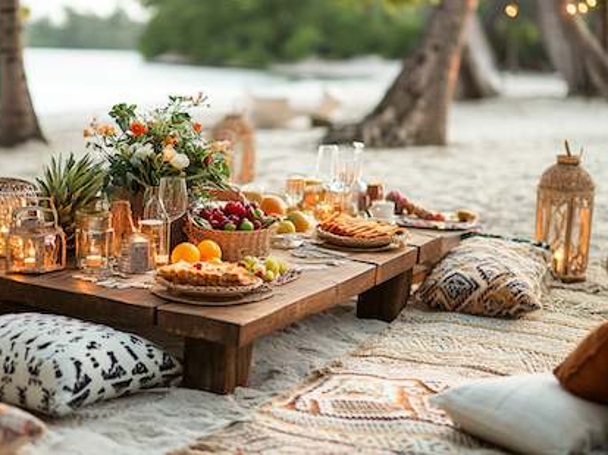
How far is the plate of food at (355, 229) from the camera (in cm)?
419.5
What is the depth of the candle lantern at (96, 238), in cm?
378.7
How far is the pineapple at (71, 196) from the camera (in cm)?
400.0
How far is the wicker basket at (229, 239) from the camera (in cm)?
388.9
